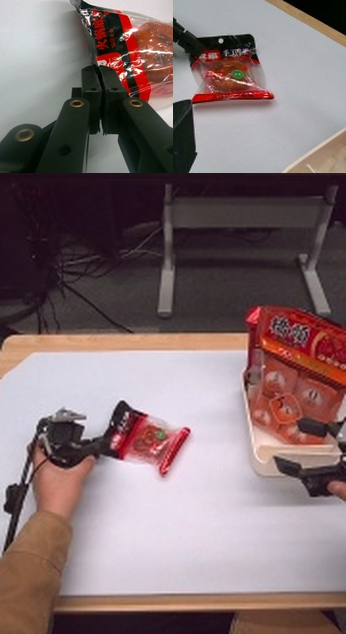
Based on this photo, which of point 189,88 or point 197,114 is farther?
point 189,88

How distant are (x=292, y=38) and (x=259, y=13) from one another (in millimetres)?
118

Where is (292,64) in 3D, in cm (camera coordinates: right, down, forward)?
(5.5, -3.6, 42.0)

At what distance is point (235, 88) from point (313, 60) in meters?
0.165

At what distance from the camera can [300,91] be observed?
0.371m

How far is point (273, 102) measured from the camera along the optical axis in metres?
0.346

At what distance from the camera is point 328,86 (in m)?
0.385

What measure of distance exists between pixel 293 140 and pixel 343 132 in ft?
0.226

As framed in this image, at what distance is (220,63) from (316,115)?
0.158m

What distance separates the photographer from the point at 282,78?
389 millimetres

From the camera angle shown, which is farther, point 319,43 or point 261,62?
point 319,43

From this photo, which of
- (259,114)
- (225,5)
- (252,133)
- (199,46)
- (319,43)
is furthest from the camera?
(225,5)

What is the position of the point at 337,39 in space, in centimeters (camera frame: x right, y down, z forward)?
(15.9, -9.6, 51.7)

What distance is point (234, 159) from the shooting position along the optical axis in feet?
0.886

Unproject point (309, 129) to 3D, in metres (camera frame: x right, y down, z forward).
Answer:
(0.064, 0.054, 0.315)

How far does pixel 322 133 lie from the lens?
1.021ft

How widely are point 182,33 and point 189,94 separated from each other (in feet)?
0.320

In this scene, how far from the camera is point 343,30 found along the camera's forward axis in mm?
1725

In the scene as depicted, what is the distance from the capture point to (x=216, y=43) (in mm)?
399

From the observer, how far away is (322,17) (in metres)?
1.699

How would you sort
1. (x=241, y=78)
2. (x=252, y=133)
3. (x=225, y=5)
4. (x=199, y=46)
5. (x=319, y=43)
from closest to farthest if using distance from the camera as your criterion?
1. (x=252, y=133)
2. (x=241, y=78)
3. (x=199, y=46)
4. (x=319, y=43)
5. (x=225, y=5)

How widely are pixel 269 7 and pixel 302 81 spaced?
0.271m

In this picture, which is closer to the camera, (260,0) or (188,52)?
(188,52)
